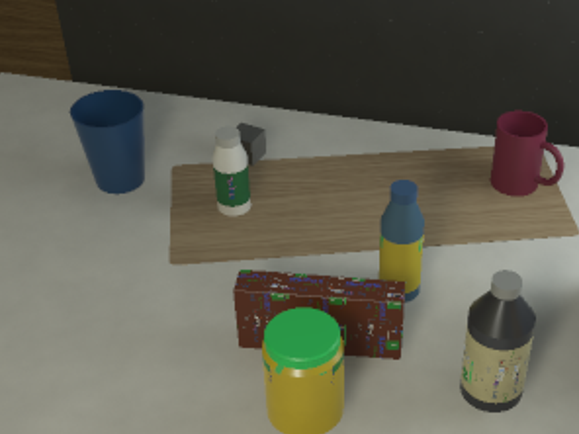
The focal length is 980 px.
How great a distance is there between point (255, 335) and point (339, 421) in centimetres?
14.5

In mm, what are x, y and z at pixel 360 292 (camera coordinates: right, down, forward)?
(75, 80, 1034)

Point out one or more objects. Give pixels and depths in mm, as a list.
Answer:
- bottle (401, 239): 1084 mm

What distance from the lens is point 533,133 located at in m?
1.30

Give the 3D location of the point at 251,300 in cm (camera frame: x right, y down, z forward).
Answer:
(-4.0, 8.9, 104.9)

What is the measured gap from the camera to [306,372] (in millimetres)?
928

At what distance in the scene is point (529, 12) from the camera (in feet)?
4.99

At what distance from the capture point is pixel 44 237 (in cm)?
126.4

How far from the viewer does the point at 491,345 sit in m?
0.95

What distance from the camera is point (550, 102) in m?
1.60

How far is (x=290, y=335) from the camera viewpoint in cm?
94.4

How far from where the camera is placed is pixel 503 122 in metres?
1.29
